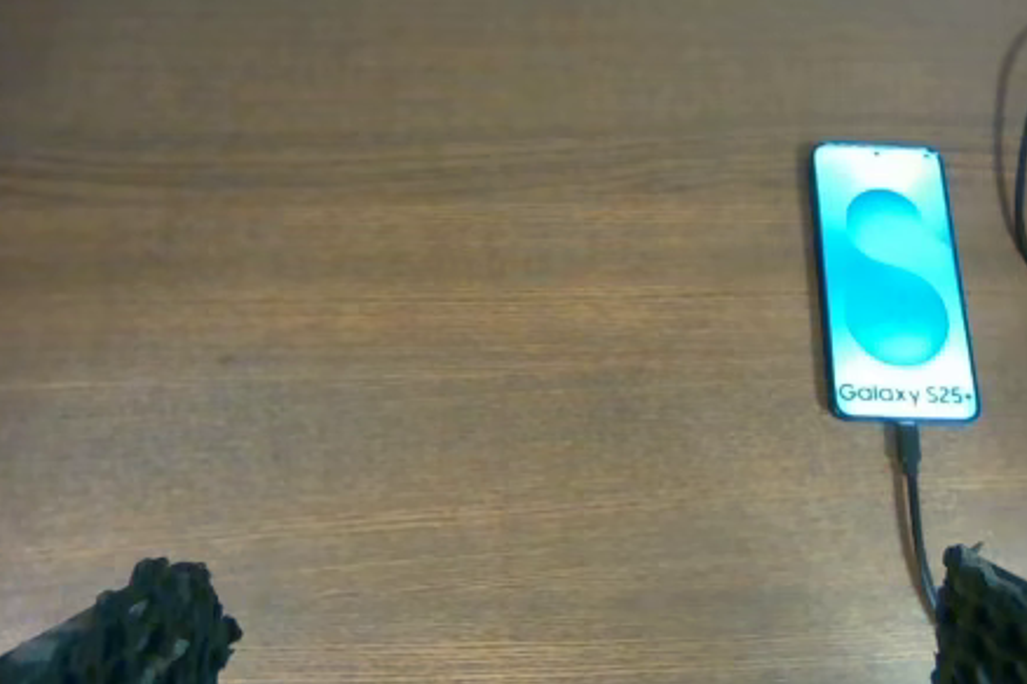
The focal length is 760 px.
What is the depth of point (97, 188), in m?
0.39
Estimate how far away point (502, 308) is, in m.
0.38
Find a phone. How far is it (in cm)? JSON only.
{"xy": [899, 352], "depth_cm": 38.3}
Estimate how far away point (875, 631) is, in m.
0.35
